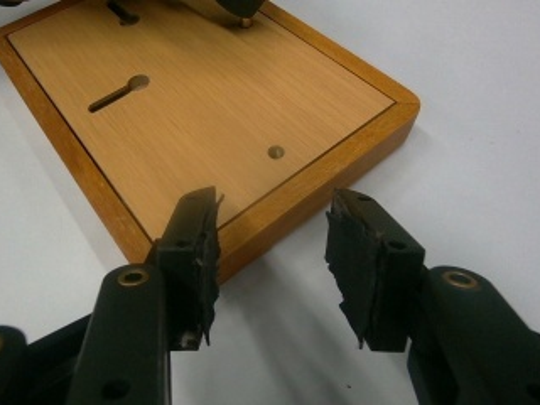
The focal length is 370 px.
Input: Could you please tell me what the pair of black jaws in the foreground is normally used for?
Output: They are normally used for gripping and holding objects so they can be picked up or moved.
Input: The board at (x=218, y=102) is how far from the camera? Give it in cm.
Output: 14.4
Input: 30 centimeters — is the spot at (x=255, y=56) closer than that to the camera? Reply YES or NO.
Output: YES
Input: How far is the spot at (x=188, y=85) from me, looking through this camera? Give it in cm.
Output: 14.9
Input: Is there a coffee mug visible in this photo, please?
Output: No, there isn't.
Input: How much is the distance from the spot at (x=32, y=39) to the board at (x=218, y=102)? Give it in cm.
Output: 10.3
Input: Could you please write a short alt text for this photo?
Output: A black two-fingered gripper with worn pads is open in front of a framed wooden board with holes and slots, on a pale surface.
